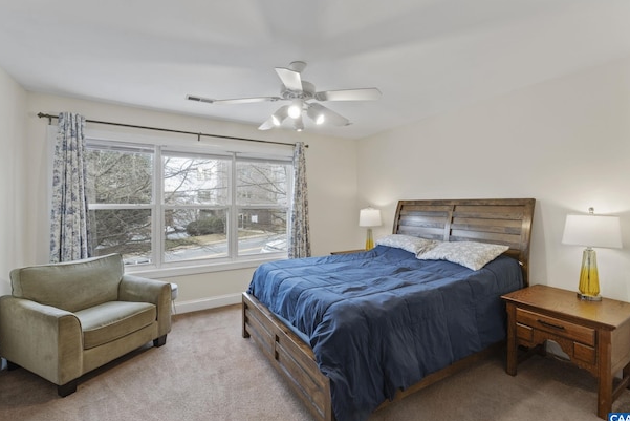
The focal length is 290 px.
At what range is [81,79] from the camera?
2.58 meters

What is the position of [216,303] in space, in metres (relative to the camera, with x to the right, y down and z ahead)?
(-1.32, 1.25, 3.87)

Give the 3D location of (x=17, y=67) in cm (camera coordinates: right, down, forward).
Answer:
(-250, -120, 236)

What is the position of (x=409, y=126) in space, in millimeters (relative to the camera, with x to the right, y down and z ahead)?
(1336, -1193, 4129)

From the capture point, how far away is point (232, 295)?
401 centimetres

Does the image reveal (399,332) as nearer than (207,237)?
Yes

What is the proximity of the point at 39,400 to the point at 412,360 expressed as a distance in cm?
258

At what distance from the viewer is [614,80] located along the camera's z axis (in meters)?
2.37

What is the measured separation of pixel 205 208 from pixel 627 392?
4386 millimetres

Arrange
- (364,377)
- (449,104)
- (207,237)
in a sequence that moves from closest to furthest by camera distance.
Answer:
(364,377) < (449,104) < (207,237)

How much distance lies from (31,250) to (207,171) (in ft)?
6.52

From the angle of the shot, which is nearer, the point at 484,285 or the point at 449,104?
the point at 484,285

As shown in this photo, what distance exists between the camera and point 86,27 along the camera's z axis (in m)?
1.83

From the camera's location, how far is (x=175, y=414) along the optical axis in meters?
1.92

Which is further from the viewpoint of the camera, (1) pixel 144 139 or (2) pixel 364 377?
(1) pixel 144 139

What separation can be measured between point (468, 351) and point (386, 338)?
85 centimetres

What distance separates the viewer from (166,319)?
2822mm

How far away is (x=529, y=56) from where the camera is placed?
2282 millimetres

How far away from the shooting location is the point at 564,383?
2287 millimetres

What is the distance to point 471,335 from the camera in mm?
2207

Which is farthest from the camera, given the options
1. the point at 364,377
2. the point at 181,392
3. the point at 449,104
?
the point at 449,104

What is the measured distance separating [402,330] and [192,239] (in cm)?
302

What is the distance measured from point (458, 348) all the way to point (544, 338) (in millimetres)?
671
